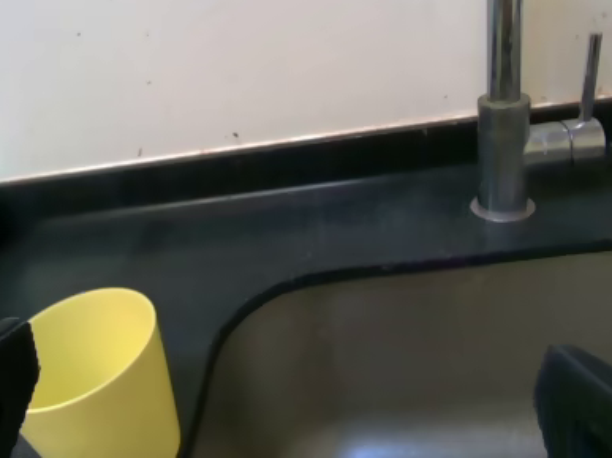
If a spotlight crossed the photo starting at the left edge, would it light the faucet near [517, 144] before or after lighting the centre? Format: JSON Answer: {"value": "after"}
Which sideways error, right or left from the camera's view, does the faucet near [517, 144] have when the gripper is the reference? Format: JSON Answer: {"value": "right"}
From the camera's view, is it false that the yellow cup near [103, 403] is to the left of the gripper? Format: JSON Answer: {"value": "no"}
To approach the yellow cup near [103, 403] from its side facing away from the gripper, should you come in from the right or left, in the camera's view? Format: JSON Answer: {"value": "left"}
